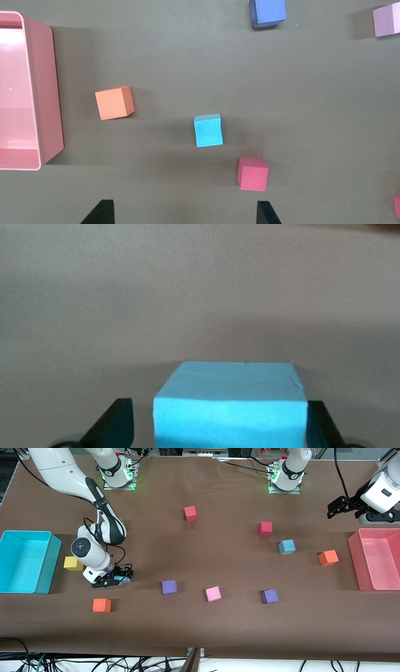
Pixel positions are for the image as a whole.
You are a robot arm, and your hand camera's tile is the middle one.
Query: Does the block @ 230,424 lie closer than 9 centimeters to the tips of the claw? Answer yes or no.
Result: yes
